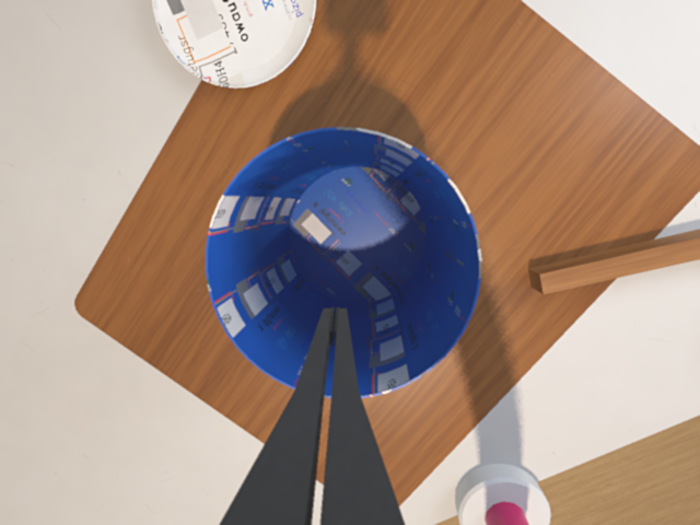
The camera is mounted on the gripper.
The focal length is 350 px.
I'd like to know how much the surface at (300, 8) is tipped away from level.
11°
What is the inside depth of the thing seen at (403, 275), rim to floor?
15.4cm
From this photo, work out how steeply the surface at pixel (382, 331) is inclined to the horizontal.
89°
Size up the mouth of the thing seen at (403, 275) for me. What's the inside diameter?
13.4cm
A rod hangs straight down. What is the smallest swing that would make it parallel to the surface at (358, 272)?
90°
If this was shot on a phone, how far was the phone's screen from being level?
11°
